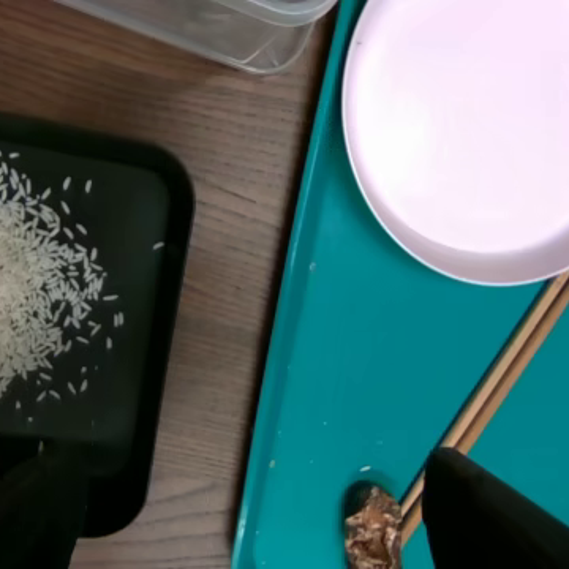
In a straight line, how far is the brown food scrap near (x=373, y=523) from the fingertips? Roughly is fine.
23 centimetres
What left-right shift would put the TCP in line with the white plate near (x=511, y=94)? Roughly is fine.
right: 14 centimetres
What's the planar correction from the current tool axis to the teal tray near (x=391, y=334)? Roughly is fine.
right: 8 centimetres, down: 8 centimetres
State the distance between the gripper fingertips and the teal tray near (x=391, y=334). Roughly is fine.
21 centimetres
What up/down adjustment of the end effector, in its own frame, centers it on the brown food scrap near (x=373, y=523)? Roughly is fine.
down: 18 centimetres
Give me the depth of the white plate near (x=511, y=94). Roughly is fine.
28 centimetres
